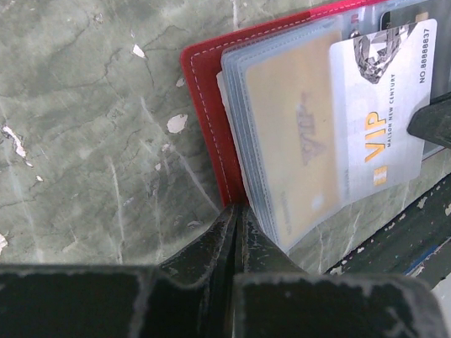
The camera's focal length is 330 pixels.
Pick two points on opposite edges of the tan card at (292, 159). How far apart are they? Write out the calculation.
Actual size ≈ 8.9 cm
Edges: (292, 245), (293, 48)
Apparent size = sqrt((293 - 292)^2 + (245 - 48)^2) = 197 px
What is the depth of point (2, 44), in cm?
9.3
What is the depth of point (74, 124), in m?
0.11
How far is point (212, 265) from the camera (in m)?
0.08
